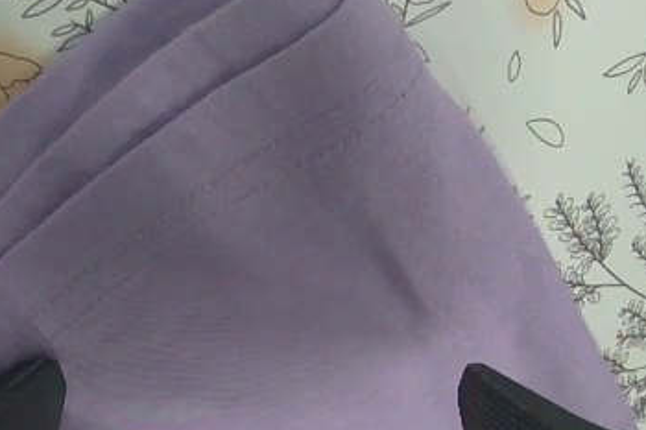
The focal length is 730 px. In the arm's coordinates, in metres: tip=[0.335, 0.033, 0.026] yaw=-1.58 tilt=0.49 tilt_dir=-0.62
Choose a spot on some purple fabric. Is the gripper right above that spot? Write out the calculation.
Purple fabric: at (235, 211)
Where the gripper would land: (244, 362)
Offset right in the image ≈ -0.001 m
Offset up in the image ≈ 0.035 m
Image right, in the arm's axes = (cos(yaw), sin(yaw)) = (cos(-1.58), sin(-1.58)) = (-0.009, -1.000)
Image up, in the arm's axes = (-sin(yaw), cos(yaw)) = (1.000, -0.009)
Move = offset right × image right + offset up × image up = -0.001 × (-0.009, -1.000) + 0.035 × (1.000, -0.009) = (0.035, 0.001) m
Goal = tip + move = (0.335, 0.033) + (0.035, 0.001) = (0.370, 0.034) m
Distance to move = √(0.035² + 0.001²) = 0.035 m
Lined up (within 0.02 m)? 0.035 ≥ 0.02, so no
